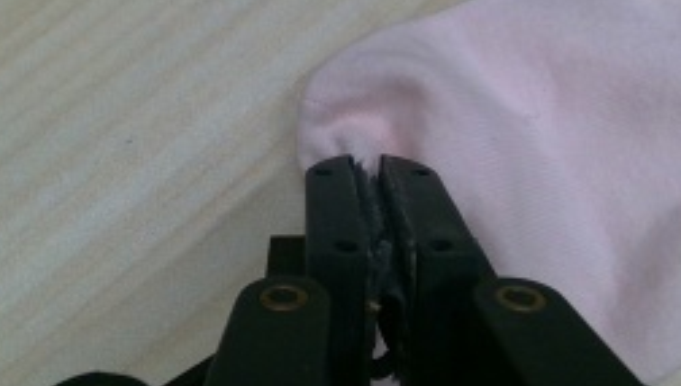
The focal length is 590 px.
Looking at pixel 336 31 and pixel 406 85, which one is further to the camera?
pixel 336 31

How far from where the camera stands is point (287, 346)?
0.063m

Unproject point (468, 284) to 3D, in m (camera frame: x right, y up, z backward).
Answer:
(0.017, -0.012, -0.078)

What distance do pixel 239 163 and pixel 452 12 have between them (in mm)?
54

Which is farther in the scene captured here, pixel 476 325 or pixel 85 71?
pixel 85 71

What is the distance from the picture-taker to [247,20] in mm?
124

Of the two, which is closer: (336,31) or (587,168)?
(587,168)

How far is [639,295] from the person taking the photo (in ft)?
0.319

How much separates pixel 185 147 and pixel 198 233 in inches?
0.71

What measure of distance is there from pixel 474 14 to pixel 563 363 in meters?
0.071

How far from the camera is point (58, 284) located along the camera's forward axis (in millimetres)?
110

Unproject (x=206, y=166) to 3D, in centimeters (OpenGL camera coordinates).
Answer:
(-2.7, 0.5, -11.7)

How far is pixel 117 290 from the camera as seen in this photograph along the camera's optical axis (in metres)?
0.110

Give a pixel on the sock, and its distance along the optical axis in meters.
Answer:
(622,152), 0.103 meters

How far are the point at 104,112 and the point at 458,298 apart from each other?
8.1cm

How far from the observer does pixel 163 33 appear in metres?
0.122

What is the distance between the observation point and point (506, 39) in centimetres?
10.7

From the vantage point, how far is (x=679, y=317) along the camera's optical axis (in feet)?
0.311
